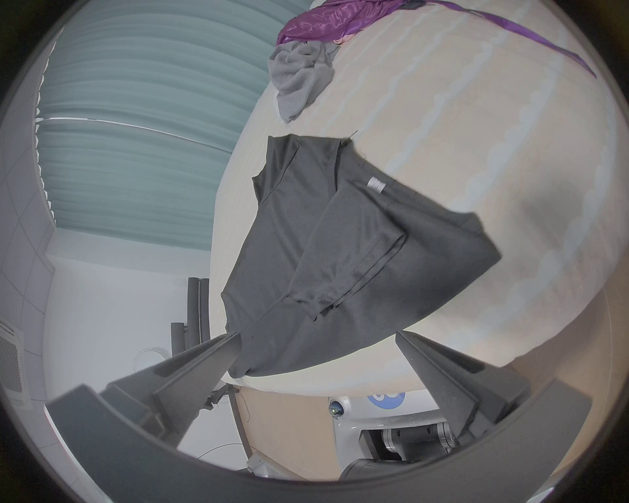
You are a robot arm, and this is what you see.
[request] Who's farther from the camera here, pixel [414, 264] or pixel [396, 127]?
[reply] It would be pixel [396, 127].
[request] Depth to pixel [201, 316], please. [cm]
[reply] Close to 184.0 cm.
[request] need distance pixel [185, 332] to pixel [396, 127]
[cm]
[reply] Around 252.7 cm.
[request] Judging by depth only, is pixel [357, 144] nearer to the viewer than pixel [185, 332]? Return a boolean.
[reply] True
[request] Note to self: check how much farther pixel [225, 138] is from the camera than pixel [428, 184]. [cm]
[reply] Depth difference is 115.0 cm.
